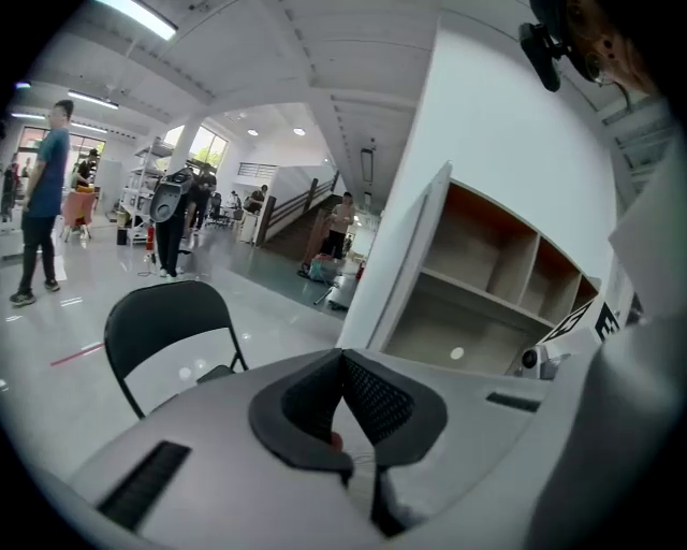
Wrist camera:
Of the point at [361, 388] and the point at [296, 206], the more distant from the viewpoint is the point at [296, 206].
Subtracting the depth of the point at [324, 376] from that of the point at [246, 141] gives 3.33 m.
In this image, the depth of the point at [288, 202] is roughly 4.19 m.
In camera coordinates, the point at [440, 365] has a depth of 0.49 m.
A straight line from the point at [246, 141] to the point at [296, 206] would be 2.47 m long.
In camera coordinates, the point at [375, 150] has a depth of 2.55 m.
distance from the point at [361, 388] to the point at [440, 365] is roughly 0.59 m
Going straight from the point at [288, 202] to the point at [324, 376] covers 4.81 m.
